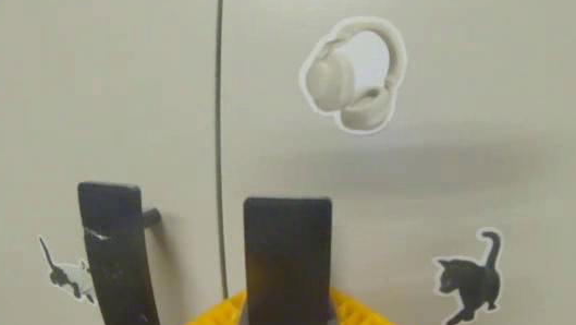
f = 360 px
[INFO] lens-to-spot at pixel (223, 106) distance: 14.7 cm.
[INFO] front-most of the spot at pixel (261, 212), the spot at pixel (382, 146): The spot at pixel (261, 212).
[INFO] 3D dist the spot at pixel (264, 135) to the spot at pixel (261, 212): 4.8 cm.
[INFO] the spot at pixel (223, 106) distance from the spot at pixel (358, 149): 6.1 cm.
